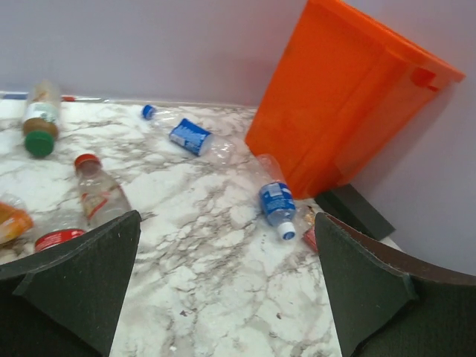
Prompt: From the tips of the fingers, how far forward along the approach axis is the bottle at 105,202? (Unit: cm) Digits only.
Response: 15.4

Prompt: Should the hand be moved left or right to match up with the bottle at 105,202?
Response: left

